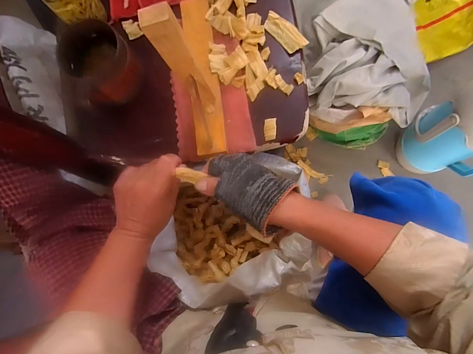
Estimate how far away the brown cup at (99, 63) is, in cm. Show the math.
Opposite edges: (93, 18), (93, 107)
True size ≈ 13.8 cm
Size in the image = 107 − 18 = 89 px
Focal length ≈ 250 px
Distance = focal length × true size ÷ size in the image = 250 × 13.8 ÷ 89 = 38.8 cm
